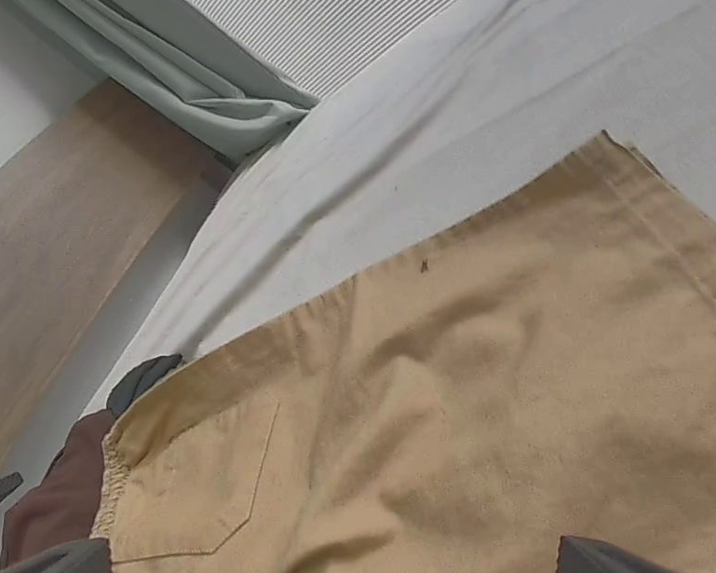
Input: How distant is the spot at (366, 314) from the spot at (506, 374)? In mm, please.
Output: 114 mm
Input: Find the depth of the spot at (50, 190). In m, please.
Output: 0.999 m
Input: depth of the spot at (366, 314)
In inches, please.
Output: 11.6 in
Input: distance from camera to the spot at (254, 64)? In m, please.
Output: 1.136 m
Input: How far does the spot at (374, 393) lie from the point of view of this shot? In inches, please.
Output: 9.7 in
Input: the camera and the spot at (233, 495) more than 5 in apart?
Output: yes
